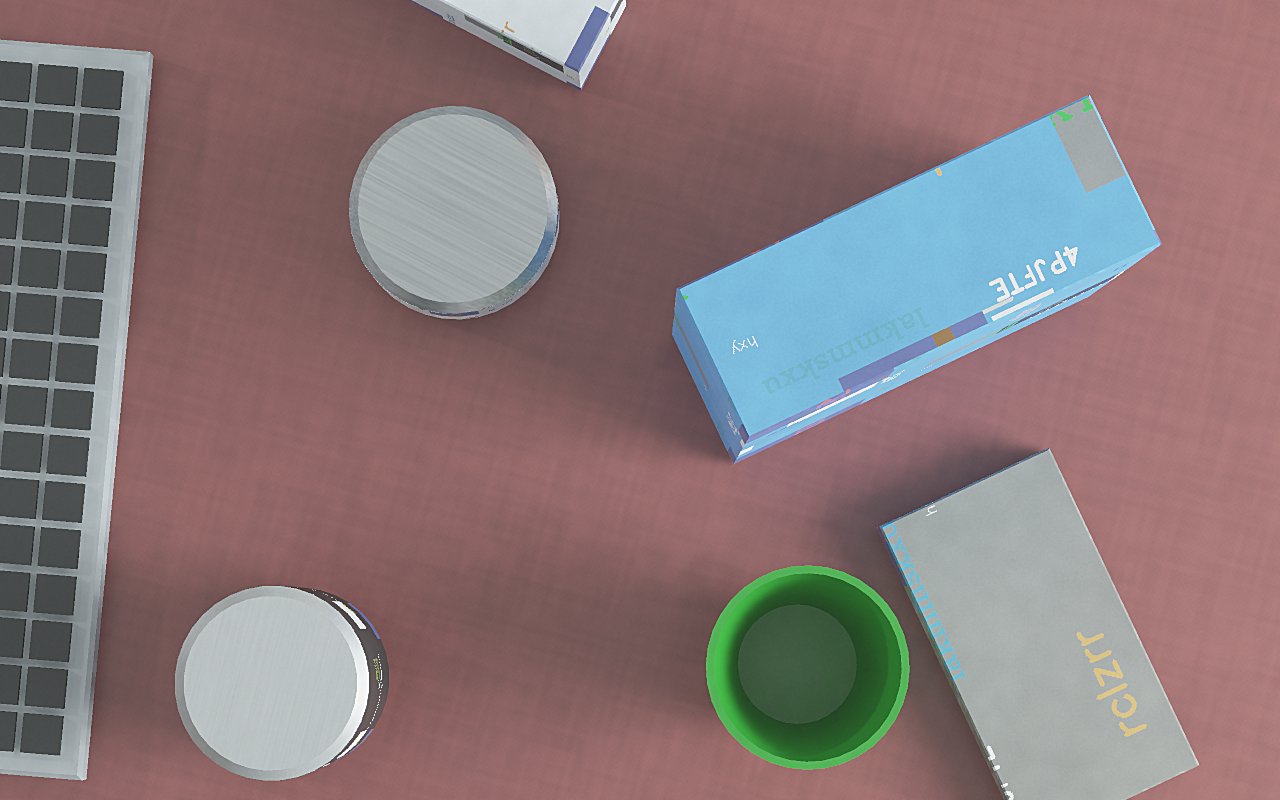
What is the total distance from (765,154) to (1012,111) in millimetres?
105

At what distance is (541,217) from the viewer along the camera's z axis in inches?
53.03

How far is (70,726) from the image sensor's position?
1.355 meters

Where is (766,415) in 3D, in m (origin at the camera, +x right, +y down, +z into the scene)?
(0.045, 0.006, 1.181)

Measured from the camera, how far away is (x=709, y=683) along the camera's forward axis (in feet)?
4.196

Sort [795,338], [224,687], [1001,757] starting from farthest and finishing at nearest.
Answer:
[1001,757], [224,687], [795,338]

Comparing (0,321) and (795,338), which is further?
(0,321)

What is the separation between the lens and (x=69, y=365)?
1.361m

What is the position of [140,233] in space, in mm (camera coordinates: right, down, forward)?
(-208, -69, 1382)

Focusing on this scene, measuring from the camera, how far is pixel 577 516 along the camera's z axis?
1.374 meters

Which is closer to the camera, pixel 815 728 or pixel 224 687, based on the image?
pixel 224 687

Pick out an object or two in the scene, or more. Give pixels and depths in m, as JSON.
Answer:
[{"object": "box", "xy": [911, 279], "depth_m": 1.184}, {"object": "can", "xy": [454, 212], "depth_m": 1.347}]

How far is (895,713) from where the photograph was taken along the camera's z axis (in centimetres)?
127.8

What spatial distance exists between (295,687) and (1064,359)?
0.352 m

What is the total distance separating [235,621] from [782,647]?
23.7cm

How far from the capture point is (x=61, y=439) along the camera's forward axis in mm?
1359

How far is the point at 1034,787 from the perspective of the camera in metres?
1.346

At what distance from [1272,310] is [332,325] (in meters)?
0.390
